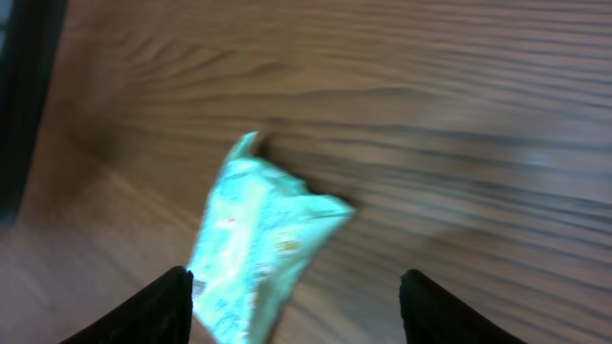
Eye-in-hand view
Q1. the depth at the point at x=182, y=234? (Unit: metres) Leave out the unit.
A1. 0.228

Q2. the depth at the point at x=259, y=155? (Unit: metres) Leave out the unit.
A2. 0.198

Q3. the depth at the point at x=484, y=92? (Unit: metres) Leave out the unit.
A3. 0.139

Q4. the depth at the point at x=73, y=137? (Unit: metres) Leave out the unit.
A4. 0.316

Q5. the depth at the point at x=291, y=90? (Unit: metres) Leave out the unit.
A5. 0.189

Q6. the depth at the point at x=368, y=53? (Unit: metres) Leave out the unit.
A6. 0.167

